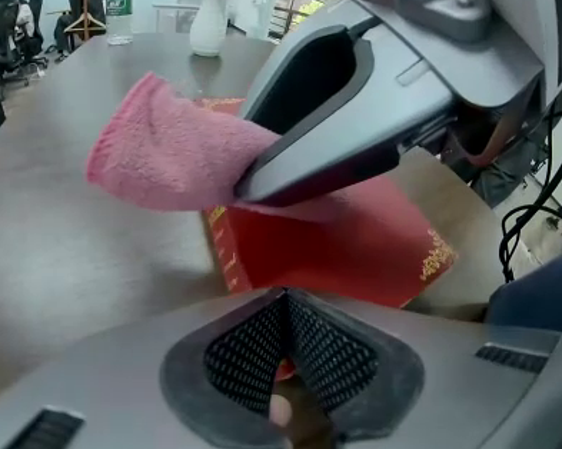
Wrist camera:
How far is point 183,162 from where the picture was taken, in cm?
I'd estimate 9.7 cm.
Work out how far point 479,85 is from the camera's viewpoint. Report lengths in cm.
It's roughly 4.9 cm from the lens.
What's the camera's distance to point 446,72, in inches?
I'd estimate 2.2 in.
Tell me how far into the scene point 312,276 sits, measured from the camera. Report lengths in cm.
It's 13.0 cm away.
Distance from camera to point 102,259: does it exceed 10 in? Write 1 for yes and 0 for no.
0
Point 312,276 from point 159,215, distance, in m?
0.139 m
